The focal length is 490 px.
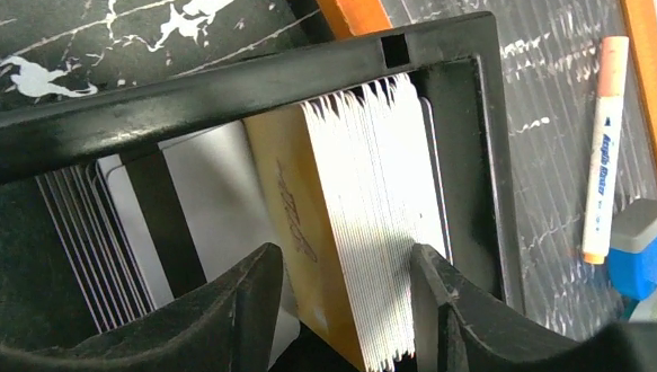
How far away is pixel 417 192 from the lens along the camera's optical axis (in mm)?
146

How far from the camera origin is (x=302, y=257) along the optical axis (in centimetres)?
16.0

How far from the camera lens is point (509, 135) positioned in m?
0.24

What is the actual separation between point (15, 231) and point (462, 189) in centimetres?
13.1

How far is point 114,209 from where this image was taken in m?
0.16

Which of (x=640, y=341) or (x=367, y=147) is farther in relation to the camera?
(x=367, y=147)

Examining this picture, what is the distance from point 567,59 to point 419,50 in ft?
0.59

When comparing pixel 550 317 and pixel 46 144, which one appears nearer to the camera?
pixel 46 144

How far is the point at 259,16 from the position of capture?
0.17m

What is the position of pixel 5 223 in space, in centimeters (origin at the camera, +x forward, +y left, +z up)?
(14.4, 9.1, -1.1)

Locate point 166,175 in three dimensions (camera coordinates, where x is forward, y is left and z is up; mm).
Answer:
(162, 52, 3)

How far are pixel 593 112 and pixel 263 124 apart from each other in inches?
8.43

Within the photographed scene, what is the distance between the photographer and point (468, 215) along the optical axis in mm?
151

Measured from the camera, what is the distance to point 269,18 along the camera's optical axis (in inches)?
6.86

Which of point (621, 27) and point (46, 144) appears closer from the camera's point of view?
point (46, 144)

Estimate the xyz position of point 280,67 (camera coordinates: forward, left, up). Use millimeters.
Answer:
(99, 9, 24)

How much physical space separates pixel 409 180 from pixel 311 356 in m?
0.07

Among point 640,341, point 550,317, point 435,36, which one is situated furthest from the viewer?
point 550,317

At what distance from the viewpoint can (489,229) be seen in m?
0.15

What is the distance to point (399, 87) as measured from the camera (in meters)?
0.14

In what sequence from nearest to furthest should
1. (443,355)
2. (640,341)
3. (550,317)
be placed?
(640,341)
(443,355)
(550,317)

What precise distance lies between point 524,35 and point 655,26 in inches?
4.24

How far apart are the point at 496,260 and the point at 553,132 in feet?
0.46
